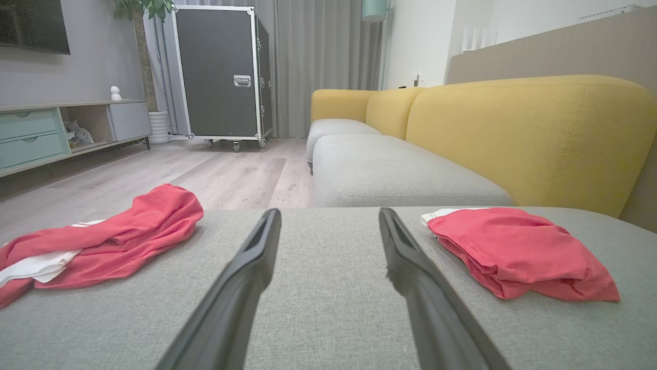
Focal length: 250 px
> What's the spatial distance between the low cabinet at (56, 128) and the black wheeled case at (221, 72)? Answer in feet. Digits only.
4.3
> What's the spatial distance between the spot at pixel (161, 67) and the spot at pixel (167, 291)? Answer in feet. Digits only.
13.1
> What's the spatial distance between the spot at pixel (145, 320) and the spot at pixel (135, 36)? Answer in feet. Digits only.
11.3
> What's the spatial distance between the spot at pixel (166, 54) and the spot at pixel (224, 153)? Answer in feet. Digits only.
6.1
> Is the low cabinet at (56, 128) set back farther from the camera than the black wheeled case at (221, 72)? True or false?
false
